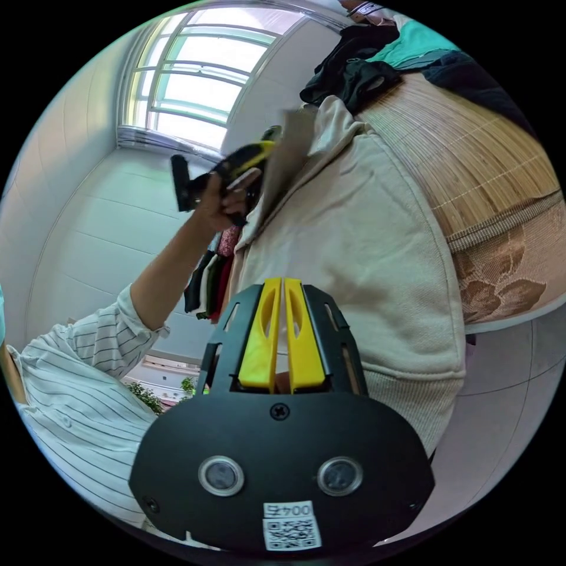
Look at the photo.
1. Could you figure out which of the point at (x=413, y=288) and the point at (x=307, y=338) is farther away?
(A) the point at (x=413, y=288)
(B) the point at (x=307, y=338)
(A)
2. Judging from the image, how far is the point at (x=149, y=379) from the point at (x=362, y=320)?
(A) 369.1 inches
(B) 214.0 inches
(B)
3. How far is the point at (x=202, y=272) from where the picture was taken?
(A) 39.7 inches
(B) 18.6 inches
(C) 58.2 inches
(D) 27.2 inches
(A)
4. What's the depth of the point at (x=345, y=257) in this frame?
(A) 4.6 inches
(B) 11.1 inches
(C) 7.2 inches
(C)
